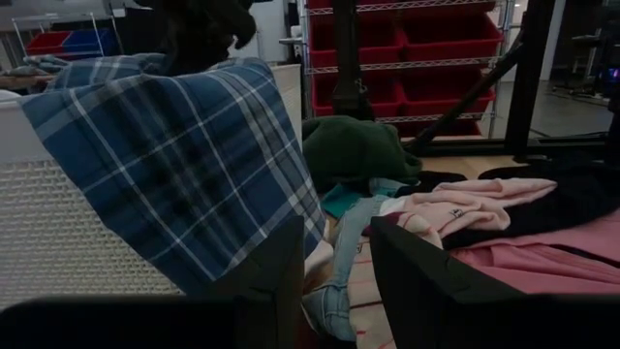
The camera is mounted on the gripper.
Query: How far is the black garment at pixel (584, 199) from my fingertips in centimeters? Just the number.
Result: 21.5
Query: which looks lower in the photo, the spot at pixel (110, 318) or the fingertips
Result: the spot at pixel (110, 318)
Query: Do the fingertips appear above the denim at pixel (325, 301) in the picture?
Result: yes
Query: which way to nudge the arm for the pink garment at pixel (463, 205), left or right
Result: right
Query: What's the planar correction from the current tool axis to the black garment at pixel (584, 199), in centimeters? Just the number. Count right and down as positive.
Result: 18.4, 3.5
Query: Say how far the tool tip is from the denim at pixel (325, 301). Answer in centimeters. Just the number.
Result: 16.0
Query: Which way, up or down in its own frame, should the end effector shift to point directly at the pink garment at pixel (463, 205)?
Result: down
